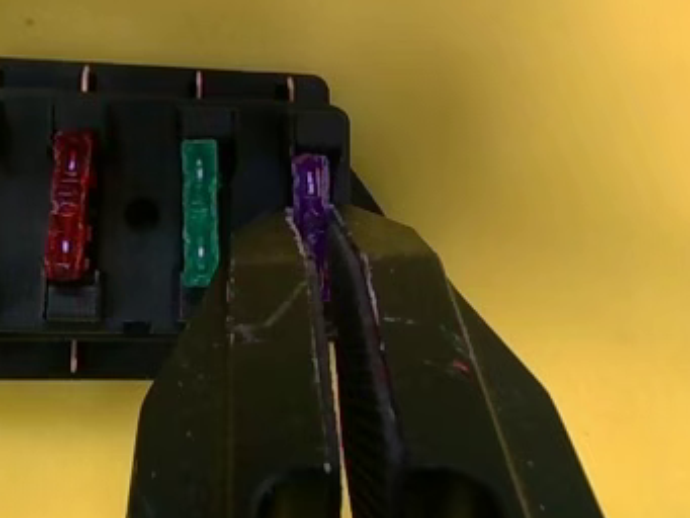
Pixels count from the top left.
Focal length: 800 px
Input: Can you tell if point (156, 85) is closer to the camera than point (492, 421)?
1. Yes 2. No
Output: 2
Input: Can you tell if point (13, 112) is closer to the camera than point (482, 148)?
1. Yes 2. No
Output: 1
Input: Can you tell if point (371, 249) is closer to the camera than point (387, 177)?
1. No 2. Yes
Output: 2
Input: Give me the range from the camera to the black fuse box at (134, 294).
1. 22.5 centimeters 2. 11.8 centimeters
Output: 2
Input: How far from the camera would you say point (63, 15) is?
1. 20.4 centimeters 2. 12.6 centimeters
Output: 2
